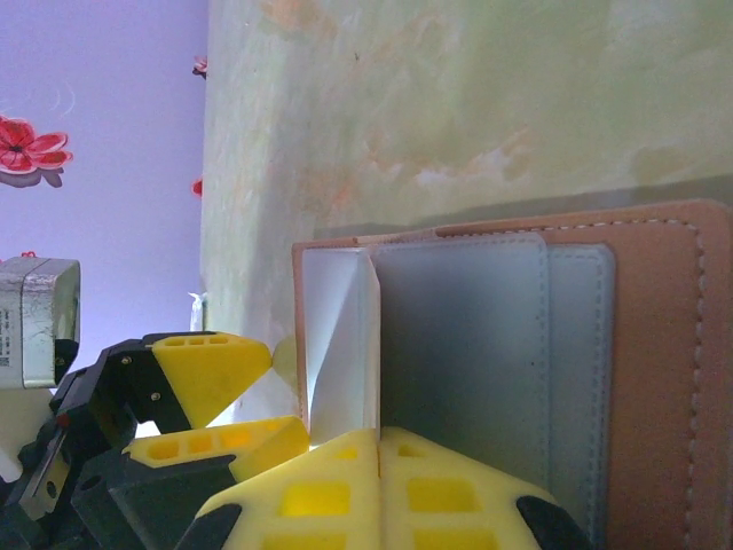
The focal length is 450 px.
What depth would a depth sensor at the camera report for point [577, 337]? [inches] 2.9
Point [347, 131] is it farther from camera than point [448, 334]? yep
If I'm looking through this camera, how far away is point [112, 387]? [inches] 8.6
What's the range from the camera to point [263, 105]? [inches] 11.4
What's the z-distance of point [186, 158] from the camera? [inches] 25.8
What is the direct line distance between point [263, 105] and point [50, 100]? [inches] 18.4
